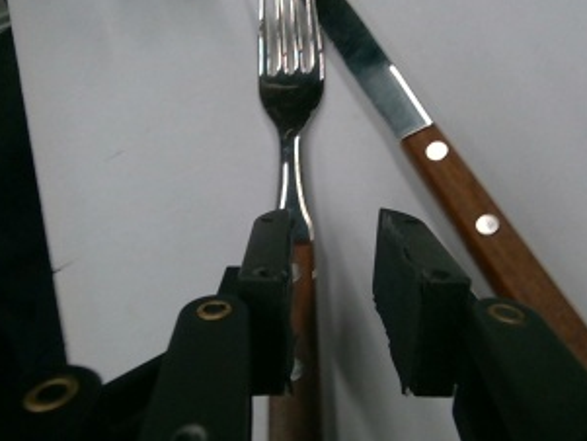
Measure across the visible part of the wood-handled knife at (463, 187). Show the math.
Actual size ≈ 1.4 cm
Opposite edges: (441, 204), (477, 177)
Size in the image = √((477 - 441)² + (204 - 177)²) = 45 px
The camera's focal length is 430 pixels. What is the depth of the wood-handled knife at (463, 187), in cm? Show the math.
Distance = focal length × actual size / size in the image = 430 × 1.4 / 45 = 13.4 cm
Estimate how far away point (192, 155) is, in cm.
15.1
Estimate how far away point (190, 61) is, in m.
0.165
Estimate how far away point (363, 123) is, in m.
0.147
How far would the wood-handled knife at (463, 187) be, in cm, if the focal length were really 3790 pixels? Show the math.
Distance = focal length × actual size / size in the image = 3790 × 1.4 / 45 = 117.9 cm
